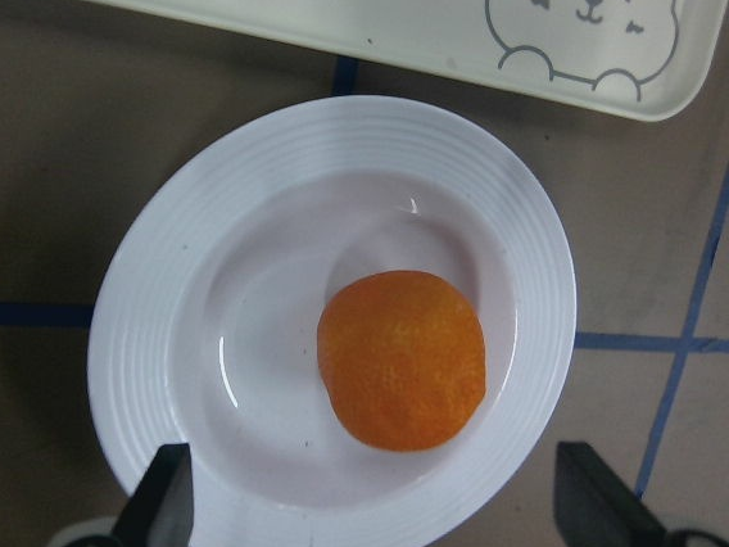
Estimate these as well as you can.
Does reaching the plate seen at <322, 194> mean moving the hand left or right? Left
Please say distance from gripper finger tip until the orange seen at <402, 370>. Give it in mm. 79 mm
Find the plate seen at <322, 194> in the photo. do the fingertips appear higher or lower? Lower
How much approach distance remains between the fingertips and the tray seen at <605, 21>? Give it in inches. 6.4 in
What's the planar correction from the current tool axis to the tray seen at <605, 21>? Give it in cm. Right: 13.4 cm and up: 15.7 cm
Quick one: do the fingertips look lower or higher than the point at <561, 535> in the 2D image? Higher
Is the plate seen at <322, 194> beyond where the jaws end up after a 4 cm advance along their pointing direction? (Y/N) Y
